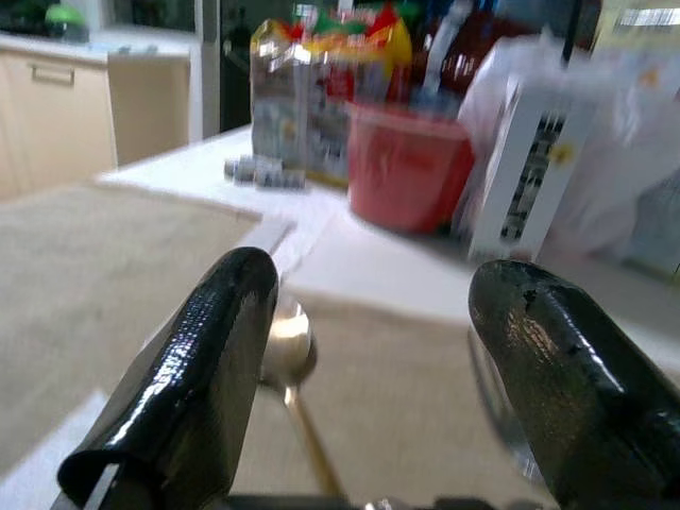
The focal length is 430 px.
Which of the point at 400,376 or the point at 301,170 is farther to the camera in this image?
the point at 301,170

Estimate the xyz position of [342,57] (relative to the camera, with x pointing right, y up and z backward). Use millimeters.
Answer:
(5, 170, -380)

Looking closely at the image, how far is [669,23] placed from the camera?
0.929 ft

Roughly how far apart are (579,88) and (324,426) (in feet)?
0.750

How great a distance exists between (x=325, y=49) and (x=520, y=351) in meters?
0.383

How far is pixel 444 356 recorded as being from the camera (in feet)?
0.643

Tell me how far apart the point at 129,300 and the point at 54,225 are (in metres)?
0.108

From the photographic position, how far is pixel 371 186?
0.330m

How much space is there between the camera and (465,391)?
177 mm

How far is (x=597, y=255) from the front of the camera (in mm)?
323

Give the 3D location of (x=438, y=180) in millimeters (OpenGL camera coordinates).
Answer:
(72, 49, -304)

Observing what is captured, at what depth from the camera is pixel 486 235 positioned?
285mm

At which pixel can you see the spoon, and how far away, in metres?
[285,352], 0.180 metres

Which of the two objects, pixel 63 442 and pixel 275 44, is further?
pixel 275 44

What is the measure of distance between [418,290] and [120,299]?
0.160 meters

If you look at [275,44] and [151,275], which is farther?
[275,44]

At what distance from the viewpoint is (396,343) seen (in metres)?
0.201

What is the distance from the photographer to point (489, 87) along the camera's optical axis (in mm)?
267
